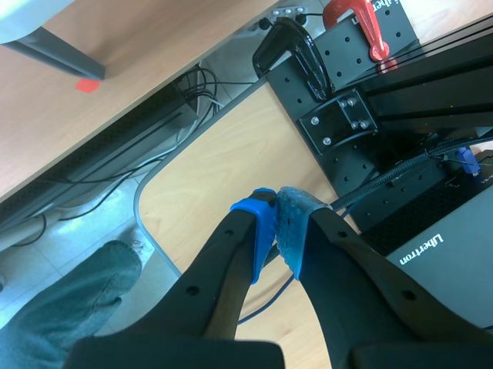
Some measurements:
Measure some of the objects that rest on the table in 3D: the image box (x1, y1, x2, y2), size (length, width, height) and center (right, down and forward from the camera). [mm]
1. black metal bracket: [297, 89, 377, 155]; [65, 58, 60]; [107, -72, 371] mm

